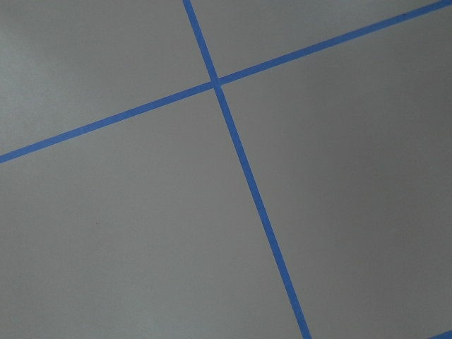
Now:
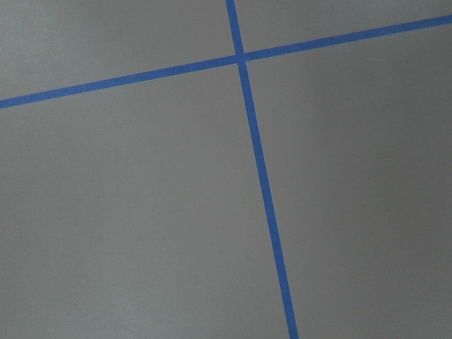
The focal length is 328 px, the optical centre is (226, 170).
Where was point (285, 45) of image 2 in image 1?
[253, 66]
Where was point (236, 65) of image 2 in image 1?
[212, 90]
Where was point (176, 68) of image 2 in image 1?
[161, 100]
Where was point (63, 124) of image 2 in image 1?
[68, 165]
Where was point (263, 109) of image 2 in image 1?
[243, 124]
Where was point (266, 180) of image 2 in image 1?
[255, 187]
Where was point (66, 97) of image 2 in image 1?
[67, 140]
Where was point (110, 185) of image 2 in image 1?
[117, 212]
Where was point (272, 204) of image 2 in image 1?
[264, 207]
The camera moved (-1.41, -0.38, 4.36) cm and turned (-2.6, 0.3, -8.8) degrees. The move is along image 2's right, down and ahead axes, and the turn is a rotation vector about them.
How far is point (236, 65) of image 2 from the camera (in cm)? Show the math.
Match in image 1: (212, 90)
Lens distortion: small
With the camera's turn undone = (212, 90) rotated by (2.6, -0.3, 8.8) degrees = (224, 73)
Parallax in x = 224 - 236 = -12 px
Pixels from centre = 224 - 226 = -2 px
Depth = (focal length * move right - pixels from centre * move ahead) / parallax = (328 * (-1.41) - (-2) * 4.36) / (-12) = (-462.48 - (-8.72)) / (-12) = -453.76 / (-12) = 37.8 cm
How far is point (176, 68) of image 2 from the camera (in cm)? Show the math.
Match in image 1: (161, 100)
Lens distortion: small
With the camera's turn undone = (161, 100) rotated by (2.6, -0.3, 8.8) degrees = (171, 75)
Parallax in y = 75 - 68 = 7 px, too small to triangulate
Depth ≈ 38.9 cm
